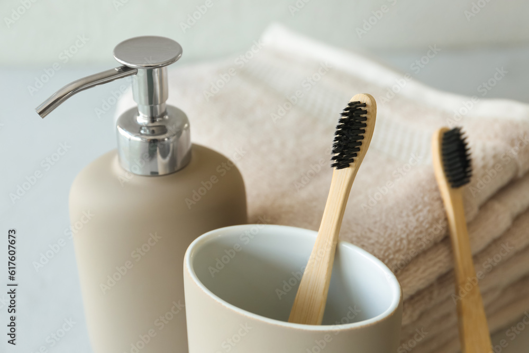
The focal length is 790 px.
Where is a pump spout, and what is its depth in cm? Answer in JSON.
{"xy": [82, 86], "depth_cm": 33.7}
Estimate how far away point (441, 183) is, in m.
0.412
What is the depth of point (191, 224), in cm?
34.9
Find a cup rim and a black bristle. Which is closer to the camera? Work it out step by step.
Cup rim: pixel (286, 324), depth ≈ 27.5 cm
Black bristle: pixel (348, 135), depth ≈ 30.5 cm
Comparison: 27.5 < 30.5
Closer to the camera: cup rim
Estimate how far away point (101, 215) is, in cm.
34.3
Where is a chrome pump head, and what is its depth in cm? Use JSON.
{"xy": [152, 114], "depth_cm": 34.6}
